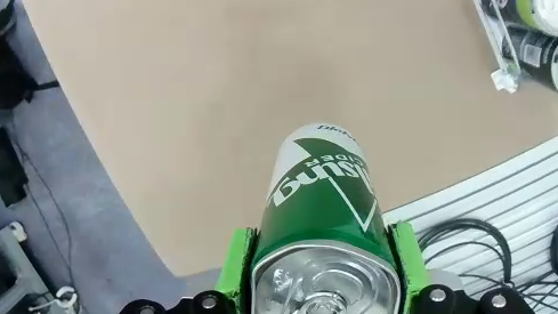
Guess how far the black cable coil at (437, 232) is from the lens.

around 612 millimeters

